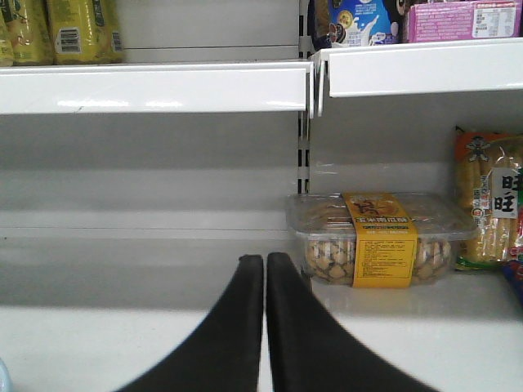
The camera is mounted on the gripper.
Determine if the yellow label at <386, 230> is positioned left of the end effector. nope
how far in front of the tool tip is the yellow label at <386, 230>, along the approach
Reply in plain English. Close to 0.337 m.
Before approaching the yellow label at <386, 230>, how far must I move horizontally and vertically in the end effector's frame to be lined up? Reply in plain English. Shift 0.157 m right and 0.161 m down.
